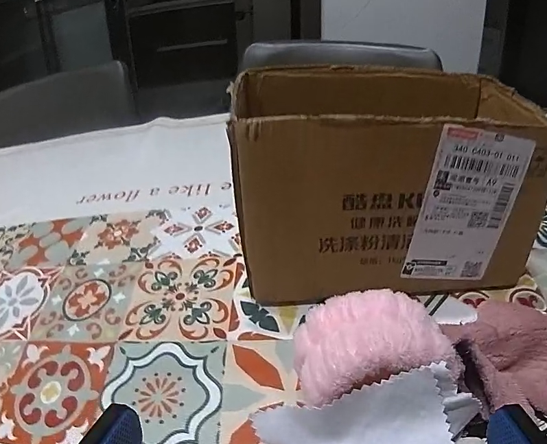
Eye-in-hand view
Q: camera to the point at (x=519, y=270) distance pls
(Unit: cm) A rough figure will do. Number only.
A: 31
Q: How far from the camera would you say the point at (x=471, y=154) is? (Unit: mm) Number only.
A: 250
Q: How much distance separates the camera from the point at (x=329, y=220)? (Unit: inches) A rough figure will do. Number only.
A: 11
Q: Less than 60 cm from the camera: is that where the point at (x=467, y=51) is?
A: no
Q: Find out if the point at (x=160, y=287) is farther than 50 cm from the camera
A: no
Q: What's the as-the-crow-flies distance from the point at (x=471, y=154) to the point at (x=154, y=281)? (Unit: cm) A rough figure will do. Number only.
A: 28
